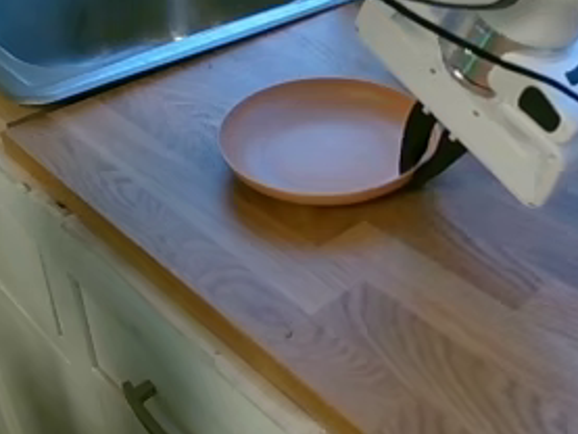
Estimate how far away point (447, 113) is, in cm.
59.4
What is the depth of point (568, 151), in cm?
52.6
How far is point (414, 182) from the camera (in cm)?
66.8
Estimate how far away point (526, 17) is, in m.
0.483
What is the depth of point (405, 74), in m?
0.607
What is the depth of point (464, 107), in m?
0.580
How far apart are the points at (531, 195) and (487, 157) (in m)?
0.041
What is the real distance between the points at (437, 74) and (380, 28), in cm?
5.7
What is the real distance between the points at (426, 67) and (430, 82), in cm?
1.1
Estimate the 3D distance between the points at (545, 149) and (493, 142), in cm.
4.5
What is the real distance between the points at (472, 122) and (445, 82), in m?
0.034
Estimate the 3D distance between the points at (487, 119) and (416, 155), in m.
0.097
